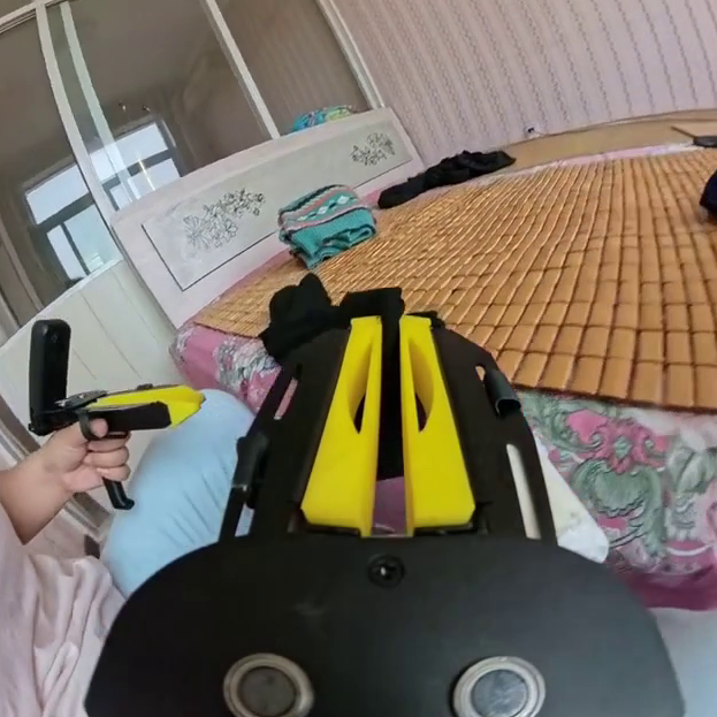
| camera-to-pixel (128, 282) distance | 108 cm |
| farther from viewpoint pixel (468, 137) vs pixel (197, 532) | pixel (468, 137) |
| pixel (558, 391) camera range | 20 cm |
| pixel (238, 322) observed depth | 74 cm |
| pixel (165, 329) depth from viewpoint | 118 cm |
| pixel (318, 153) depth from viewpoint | 139 cm |
